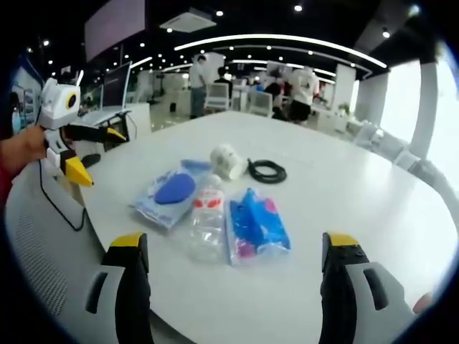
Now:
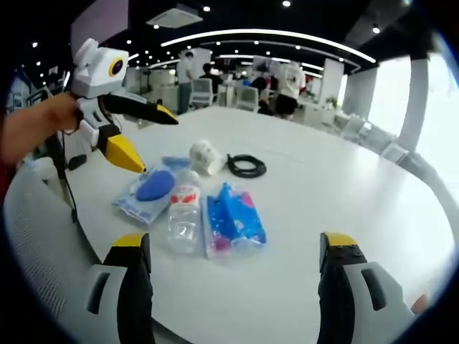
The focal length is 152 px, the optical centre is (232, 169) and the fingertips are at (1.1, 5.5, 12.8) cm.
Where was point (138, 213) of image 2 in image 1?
[156, 217]
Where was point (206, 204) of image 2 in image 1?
[229, 209]
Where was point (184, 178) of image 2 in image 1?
[206, 181]
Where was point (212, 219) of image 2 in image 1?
[236, 225]
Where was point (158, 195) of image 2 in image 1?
[179, 198]
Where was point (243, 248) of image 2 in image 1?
[268, 254]
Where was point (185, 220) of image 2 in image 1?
[210, 225]
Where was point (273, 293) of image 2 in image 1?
[297, 299]
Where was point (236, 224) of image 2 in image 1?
[262, 230]
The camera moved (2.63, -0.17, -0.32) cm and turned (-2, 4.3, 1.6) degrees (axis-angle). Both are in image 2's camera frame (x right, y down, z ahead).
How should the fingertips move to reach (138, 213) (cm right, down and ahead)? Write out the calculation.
Match in image 1: (156, 217)
Lens distortion: too large to triangulate
Depth by eye: about 23.8 cm
Right of the camera: about -17.9 cm
Down from the camera: about 8.5 cm
From the fingertips = (right, down, depth) - fingertips = (-17.9, 8.5, 23.8) - (1.1, 5.5, 12.8) = (-19.0, 3.0, 11.0) cm
Would the fingertips close on that exact spot? no
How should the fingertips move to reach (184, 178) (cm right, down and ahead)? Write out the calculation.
Match in image 1: (206, 181)
Lens distortion: too large to triangulate
Depth by eye: about 32.6 cm
Right of the camera: about -10.7 cm
Down from the camera: about 2.0 cm
From the fingertips = (right, down, depth) - fingertips = (-10.7, 2.0, 32.6) - (1.1, 5.5, 12.8) = (-11.8, -3.5, 19.8) cm
Would the fingertips close on that exact spot? no
